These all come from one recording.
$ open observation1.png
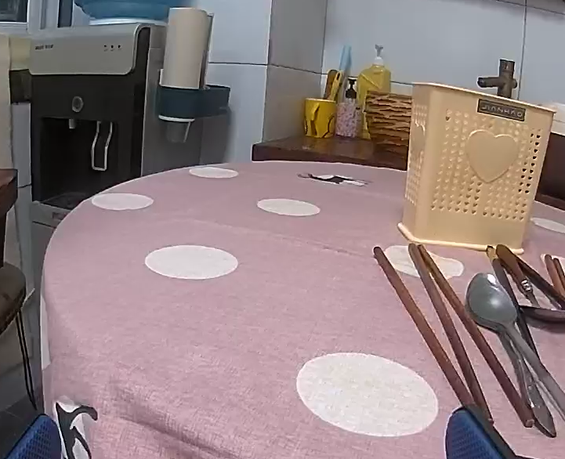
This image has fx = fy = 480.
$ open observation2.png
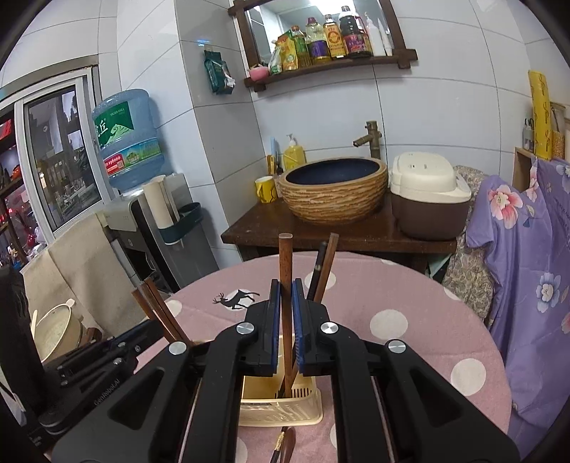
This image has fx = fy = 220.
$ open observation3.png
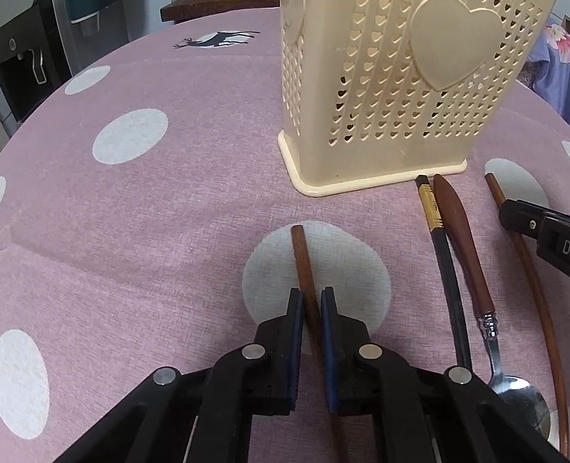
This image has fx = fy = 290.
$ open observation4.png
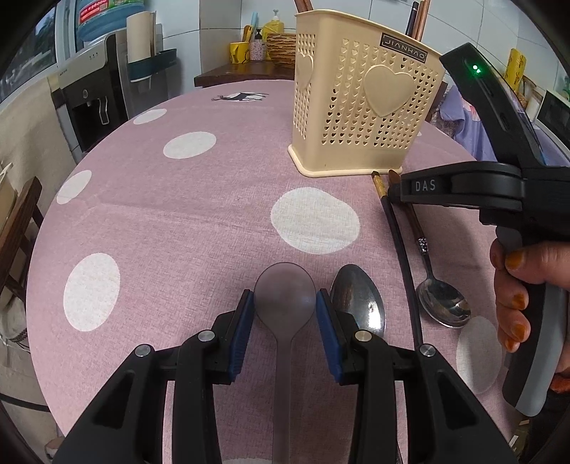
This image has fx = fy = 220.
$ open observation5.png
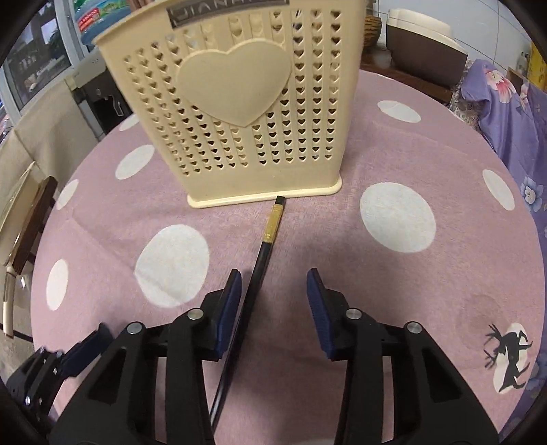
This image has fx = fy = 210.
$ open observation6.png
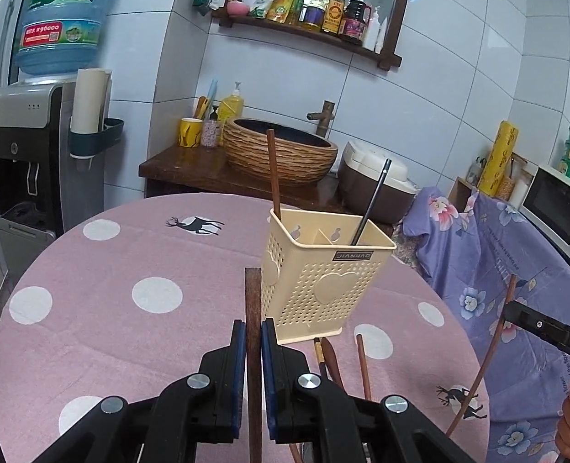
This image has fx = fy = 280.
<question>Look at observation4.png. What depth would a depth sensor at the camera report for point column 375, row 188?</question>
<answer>Roughly 8.0 in from the viewpoint.</answer>
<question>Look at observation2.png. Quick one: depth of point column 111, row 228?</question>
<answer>It's about 29.1 in away.</answer>
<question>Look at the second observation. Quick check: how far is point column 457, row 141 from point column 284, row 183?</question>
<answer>Roughly 30.6 in.</answer>
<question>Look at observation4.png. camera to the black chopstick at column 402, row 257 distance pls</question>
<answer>The camera is 6.0 in from the black chopstick at column 402, row 257.</answer>
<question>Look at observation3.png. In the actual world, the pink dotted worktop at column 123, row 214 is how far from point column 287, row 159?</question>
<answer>It's about 4.3 in.</answer>
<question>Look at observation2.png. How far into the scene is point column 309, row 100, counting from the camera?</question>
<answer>I'd estimate 33.6 in.</answer>
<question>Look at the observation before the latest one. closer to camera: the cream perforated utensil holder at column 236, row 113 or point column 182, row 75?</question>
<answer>That's point column 182, row 75.</answer>
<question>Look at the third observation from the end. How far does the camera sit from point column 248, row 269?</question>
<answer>Around 5.6 in.</answer>
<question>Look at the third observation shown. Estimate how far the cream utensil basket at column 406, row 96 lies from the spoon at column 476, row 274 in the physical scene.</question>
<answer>About 3.9 in, straight-line.</answer>
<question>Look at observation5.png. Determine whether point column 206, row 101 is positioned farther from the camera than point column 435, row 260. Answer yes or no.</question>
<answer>No</answer>
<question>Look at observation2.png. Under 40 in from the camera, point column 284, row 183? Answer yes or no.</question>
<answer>Yes</answer>
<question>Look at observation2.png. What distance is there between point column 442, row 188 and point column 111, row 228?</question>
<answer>Estimated: 46.1 in.</answer>
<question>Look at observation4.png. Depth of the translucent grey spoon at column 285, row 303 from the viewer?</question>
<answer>It's 4.5 in away.</answer>
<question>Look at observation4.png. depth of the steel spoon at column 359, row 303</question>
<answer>It's roughly 4.4 in from the lens.</answer>
